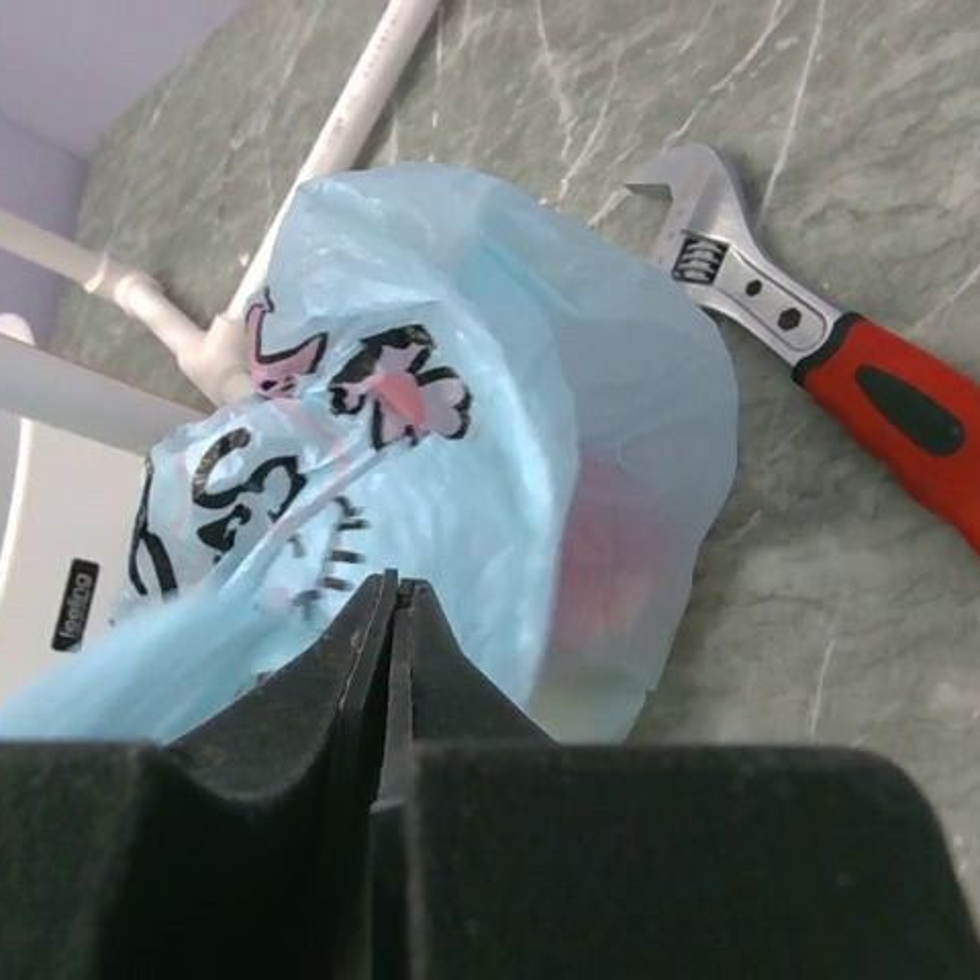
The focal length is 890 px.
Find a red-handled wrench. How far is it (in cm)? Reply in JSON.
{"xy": [978, 460], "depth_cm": 25.0}
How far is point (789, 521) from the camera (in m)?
0.298
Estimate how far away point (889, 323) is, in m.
0.293
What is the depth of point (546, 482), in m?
0.199
